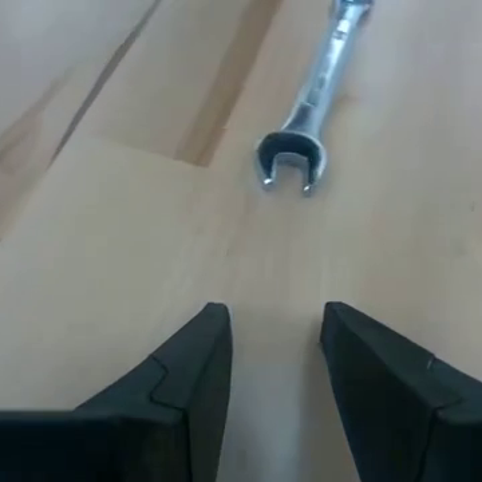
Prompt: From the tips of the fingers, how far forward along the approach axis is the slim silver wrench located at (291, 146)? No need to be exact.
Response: ~4 centimetres

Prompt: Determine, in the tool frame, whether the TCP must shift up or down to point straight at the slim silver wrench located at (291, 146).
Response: up

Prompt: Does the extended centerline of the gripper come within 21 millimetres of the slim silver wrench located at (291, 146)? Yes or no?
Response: no

